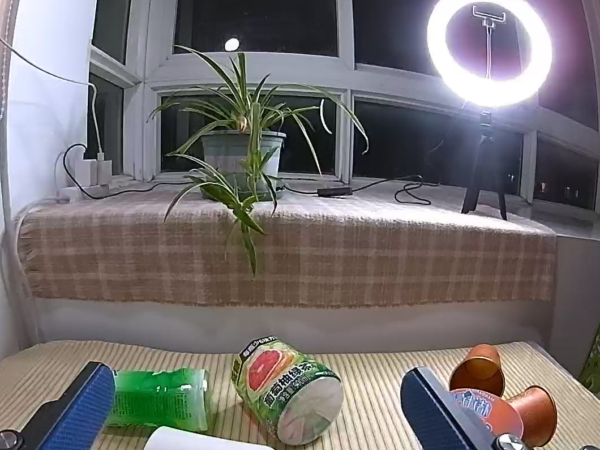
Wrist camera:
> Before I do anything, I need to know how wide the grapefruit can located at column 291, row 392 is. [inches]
I'd put it at 3.0 inches.
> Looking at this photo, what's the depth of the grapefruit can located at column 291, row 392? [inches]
Somewhere near 11.2 inches.
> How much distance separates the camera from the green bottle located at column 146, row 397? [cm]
Estimated at 30.7 centimeters.
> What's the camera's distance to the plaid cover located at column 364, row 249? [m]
About 0.466 meters from the camera.
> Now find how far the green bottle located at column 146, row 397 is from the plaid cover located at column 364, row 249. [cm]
My estimate is 33.5 centimeters.
